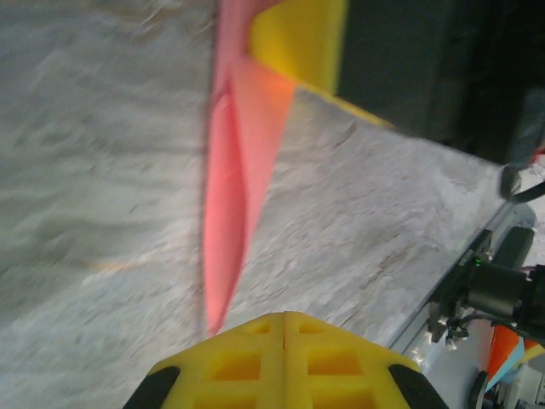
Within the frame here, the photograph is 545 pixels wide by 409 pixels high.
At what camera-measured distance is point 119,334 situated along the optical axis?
11.7 centimetres

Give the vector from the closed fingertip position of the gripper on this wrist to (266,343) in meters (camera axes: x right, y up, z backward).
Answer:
(-0.003, 0.005, 0.021)

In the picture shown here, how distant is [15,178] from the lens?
0.087 m

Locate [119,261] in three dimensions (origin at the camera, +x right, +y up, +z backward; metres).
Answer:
(-0.053, -0.019, -0.112)

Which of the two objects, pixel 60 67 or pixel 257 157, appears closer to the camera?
pixel 60 67

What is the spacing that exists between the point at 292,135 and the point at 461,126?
0.235 ft

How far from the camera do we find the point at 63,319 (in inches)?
4.04

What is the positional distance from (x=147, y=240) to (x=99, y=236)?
1.6 centimetres

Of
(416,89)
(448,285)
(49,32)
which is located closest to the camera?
(49,32)

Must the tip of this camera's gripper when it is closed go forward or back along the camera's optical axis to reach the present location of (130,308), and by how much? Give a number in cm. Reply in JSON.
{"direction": "forward", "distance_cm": 2.5}

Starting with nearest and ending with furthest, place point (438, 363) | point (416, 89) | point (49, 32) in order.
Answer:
1. point (49, 32)
2. point (416, 89)
3. point (438, 363)

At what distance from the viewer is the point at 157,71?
0.354 ft

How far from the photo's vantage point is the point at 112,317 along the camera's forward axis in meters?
0.114

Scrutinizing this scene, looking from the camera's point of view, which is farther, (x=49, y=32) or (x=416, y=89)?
(x=416, y=89)

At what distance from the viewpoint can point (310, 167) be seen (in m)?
0.173

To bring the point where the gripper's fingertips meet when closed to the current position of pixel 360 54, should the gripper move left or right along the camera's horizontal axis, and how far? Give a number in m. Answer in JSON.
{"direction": "right", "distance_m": 0.024}

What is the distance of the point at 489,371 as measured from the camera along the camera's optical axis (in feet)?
2.476

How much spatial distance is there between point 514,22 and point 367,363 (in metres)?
0.108

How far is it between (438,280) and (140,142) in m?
0.367

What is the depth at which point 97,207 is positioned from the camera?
0.339ft

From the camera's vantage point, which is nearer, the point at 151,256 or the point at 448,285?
the point at 151,256

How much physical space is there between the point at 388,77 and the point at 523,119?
4.0cm

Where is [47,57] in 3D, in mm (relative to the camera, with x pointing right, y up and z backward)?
(-60, 39, -87)

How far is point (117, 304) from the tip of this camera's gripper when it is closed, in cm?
6.0

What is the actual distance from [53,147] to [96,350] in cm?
6.8

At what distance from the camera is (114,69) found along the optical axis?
0.099 meters

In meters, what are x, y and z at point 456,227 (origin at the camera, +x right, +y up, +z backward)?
(0.209, -0.027, -0.385)
